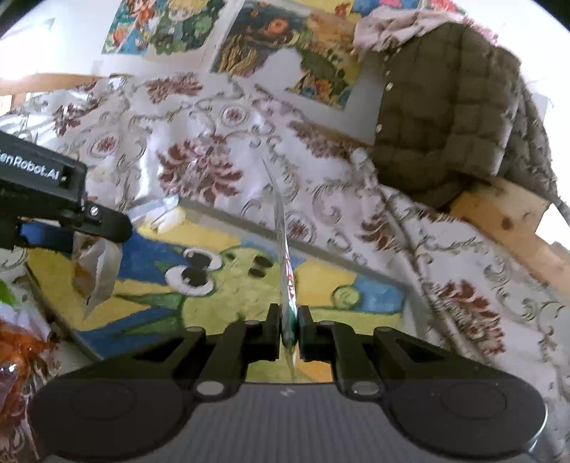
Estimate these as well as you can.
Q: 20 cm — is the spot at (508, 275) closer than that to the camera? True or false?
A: False
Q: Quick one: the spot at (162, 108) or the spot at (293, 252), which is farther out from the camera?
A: The spot at (162, 108) is farther.
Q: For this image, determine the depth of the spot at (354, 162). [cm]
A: Somewhere near 72.7 cm.
